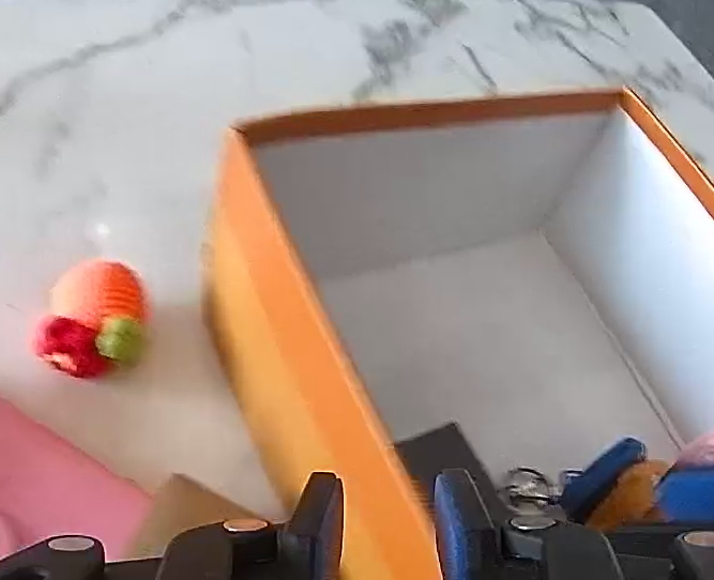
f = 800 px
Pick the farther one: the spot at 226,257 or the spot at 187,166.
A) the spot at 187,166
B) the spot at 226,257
A
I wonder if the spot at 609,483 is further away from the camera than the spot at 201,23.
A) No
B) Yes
A
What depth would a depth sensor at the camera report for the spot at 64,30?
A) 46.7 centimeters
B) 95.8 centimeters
A
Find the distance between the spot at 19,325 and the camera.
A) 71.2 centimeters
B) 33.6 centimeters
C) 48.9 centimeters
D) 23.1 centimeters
B
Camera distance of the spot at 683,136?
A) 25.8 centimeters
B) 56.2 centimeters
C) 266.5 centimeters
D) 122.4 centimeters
B
